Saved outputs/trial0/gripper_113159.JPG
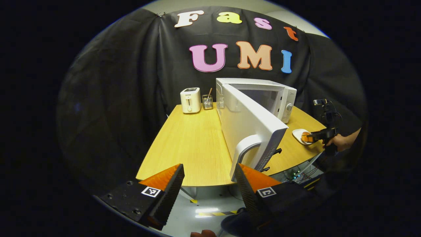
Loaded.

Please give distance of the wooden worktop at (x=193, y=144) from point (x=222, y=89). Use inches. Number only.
11.1
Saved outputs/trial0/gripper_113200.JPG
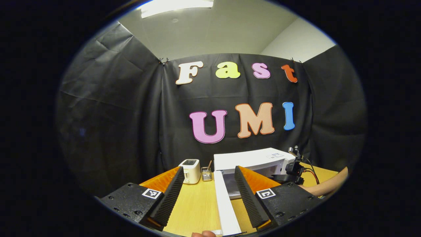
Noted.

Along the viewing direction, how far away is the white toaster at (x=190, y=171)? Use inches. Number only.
22.5
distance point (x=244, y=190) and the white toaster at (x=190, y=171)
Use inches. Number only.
22.7
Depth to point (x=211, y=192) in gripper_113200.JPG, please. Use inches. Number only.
19.0
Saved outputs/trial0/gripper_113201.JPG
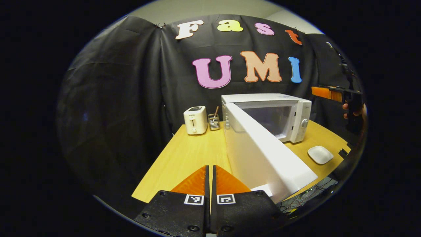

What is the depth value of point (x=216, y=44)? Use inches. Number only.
24.4
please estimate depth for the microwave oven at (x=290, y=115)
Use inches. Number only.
14.9
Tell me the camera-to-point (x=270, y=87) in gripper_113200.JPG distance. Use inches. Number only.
32.3
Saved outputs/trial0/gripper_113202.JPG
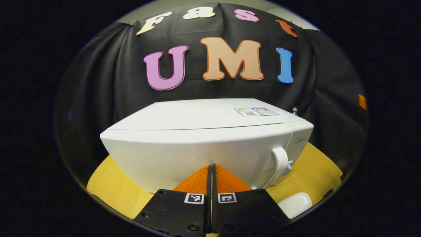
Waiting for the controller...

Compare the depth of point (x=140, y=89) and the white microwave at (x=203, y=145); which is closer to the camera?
white microwave at (x=203, y=145)
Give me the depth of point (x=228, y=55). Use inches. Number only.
17.2
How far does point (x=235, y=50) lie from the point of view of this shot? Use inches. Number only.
16.9
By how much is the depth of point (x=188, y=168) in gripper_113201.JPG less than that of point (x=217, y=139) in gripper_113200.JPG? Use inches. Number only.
17.8
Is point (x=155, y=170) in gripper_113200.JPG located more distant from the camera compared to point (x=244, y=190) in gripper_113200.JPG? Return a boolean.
True
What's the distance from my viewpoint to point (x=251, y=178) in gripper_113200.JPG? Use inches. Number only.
4.0
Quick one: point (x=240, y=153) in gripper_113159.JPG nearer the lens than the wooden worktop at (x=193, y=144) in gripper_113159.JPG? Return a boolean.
True
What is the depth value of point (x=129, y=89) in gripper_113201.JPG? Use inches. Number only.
18.6
